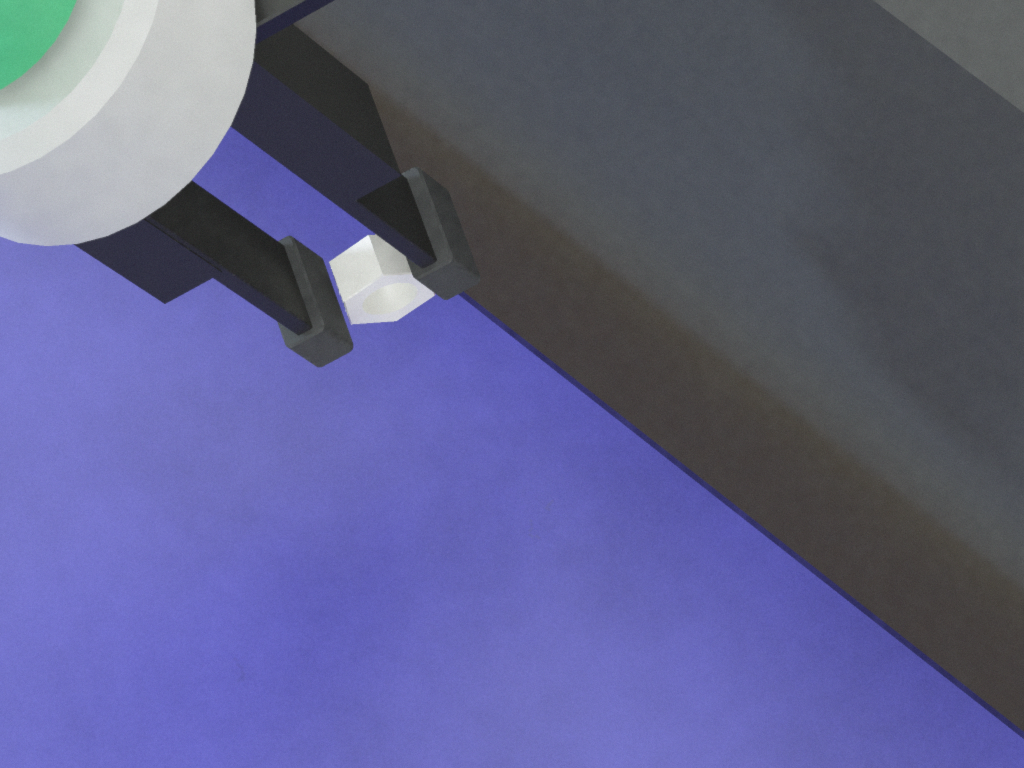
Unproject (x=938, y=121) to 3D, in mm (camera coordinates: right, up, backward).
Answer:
(83, 51, -890)

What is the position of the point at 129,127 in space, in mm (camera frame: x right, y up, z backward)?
(-69, 46, -820)

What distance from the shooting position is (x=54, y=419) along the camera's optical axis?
3.455 ft

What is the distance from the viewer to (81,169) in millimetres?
822

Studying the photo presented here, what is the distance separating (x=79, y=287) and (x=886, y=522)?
20.0 cm

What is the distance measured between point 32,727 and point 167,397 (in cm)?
8.4

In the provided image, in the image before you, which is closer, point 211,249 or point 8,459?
point 211,249

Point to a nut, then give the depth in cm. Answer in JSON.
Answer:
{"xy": [376, 282], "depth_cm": 96.2}

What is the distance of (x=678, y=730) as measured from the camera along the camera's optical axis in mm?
1026

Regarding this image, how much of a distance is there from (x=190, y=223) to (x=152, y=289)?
16mm

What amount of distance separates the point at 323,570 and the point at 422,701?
3.9 centimetres

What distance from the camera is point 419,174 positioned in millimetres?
959

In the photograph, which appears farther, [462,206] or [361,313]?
[462,206]

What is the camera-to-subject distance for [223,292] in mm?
1064

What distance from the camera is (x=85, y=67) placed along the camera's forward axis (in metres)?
0.810

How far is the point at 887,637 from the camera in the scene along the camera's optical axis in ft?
3.394

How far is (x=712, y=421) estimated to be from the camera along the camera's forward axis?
44.25 inches

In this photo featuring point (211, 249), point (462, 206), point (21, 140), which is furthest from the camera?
point (462, 206)
